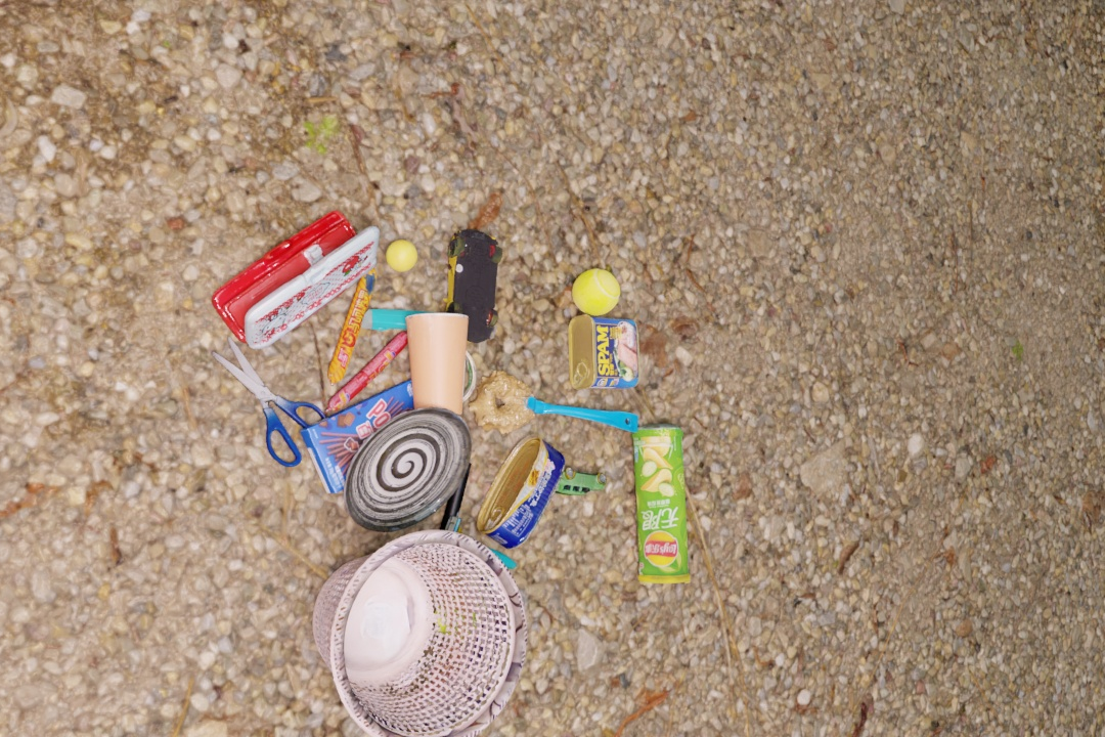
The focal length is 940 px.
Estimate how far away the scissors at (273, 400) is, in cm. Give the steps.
Edge pixels: (212, 352), (307, 426)
Physical span parallel to the image plane ≈ 14.2 cm
Span in the image = √((307 − 212)² + (426 − 352)²) = 120 px
Depth = focal length × physical span / span in the image = 940 × 14.2 / 120 = 111.2 cm
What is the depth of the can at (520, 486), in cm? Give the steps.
Edge pixels: (547, 443), (494, 539)
Physical span parallel to the image plane ≈ 14.3 cm
Span in the image = √((547 − 494)² + (539 − 443)²) = 110 px
Depth = focal length × physical span / span in the image = 940 × 14.3 / 110 = 122.2 cm
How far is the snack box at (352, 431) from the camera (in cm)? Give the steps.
Edge pixels: (303, 440), (412, 385)
Physical span parallel to the image plane ≈ 14.9 cm
Span in the image = √((412 − 303)² + (440 − 385)²) = 122 px
Depth = focal length × physical span / span in the image = 940 × 14.9 / 122 = 114.8 cm
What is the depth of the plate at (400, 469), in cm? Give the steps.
Edge pixels: (347, 469), (466, 469)
Physical span parallel to the image plane ≈ 14.4 cm
Span in the image = 466 − 347 = 119 px
Depth = focal length × physical span / span in the image = 940 × 14.4 / 119 = 113.7 cm
